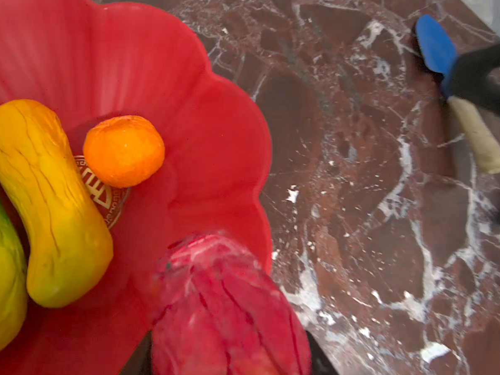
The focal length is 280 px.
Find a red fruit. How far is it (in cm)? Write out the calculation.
Pixel: (230, 348)
Opposite edges: (152, 335), (305, 335)
Apparent size = 305 − 152 = 153 px
True size ≈ 4.2 cm
Depth = focal length × true size ÷ apparent size = 280 × 4.2 ÷ 153 = 7.7 cm
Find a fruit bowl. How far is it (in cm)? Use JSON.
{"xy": [24, 39], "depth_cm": 18.9}
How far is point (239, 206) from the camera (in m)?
0.178
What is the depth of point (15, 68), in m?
0.192
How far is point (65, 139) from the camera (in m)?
0.180
